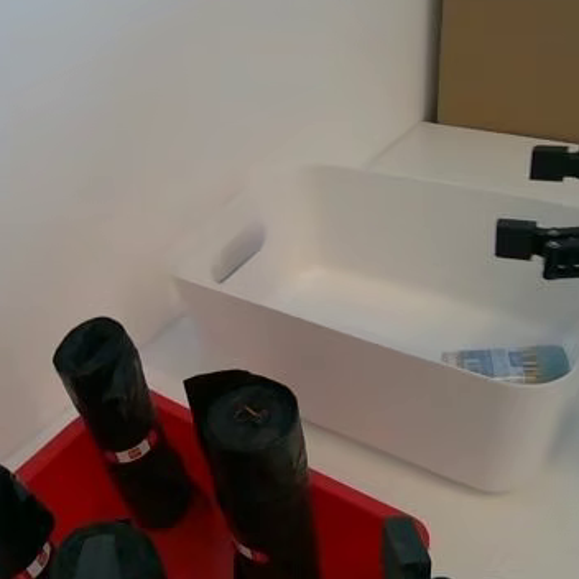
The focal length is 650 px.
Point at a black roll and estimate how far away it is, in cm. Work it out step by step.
Location: (247, 418)
Endpoints: (219, 503), (308, 481)
Span in the image = √((308 - 219)² + (503 - 481)²) = 92 px
Actual span ≈ 4.5 cm
Depth = focal length × actual span / span in the image = 650 × 4.5 / 92 = 31.8 cm
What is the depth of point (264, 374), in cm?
49.4
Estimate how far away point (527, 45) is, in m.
0.761
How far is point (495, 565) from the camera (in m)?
0.397
